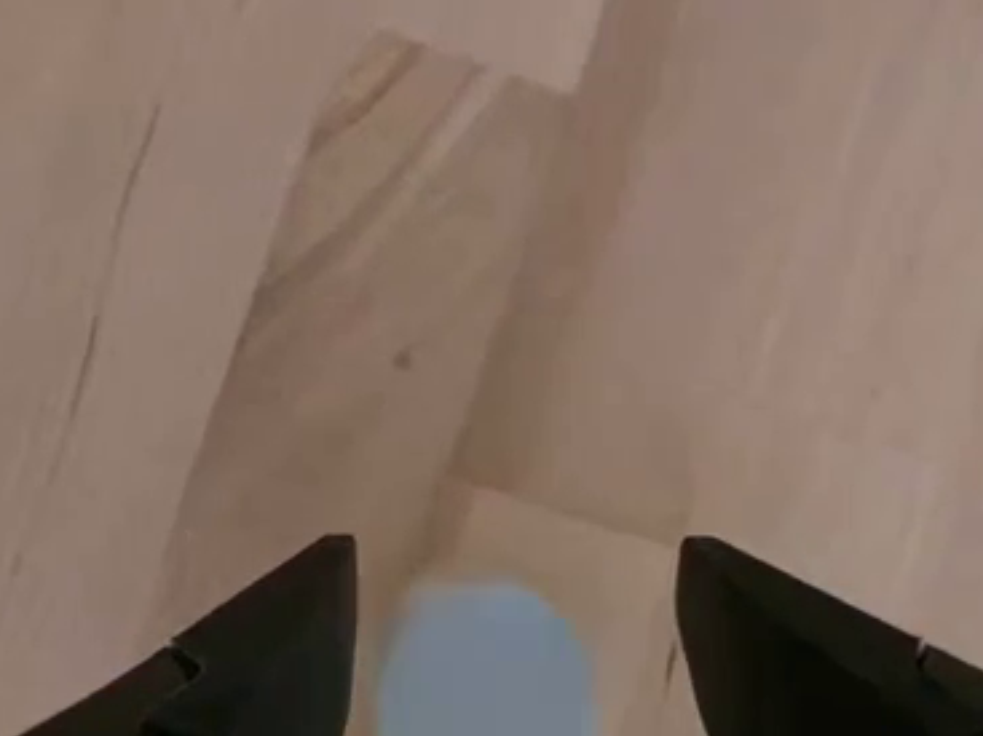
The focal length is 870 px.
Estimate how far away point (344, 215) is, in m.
0.15
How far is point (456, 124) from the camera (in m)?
0.16
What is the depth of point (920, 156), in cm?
16.4
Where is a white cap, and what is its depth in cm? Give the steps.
Pixel: (488, 691)
Edges: (379, 691), (598, 691)
Size in the image = 598 - 379 = 219 px
Physical size ~ 3.8 cm
Distance = focal length * physical size / size in the image = 870 * 3.8 / 219 = 15.1 cm
